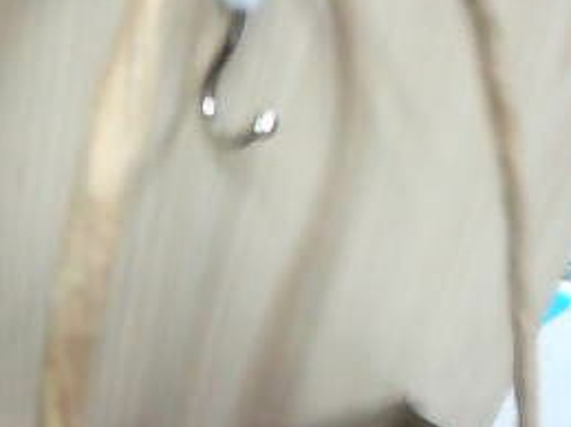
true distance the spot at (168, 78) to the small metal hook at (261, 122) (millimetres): 22
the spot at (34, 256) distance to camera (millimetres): 152
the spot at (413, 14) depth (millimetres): 172
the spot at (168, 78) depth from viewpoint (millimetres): 146
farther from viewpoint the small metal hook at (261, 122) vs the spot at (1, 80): small metal hook at (261, 122)
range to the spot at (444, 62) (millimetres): 185
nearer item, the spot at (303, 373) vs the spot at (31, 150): spot at (31, 150)
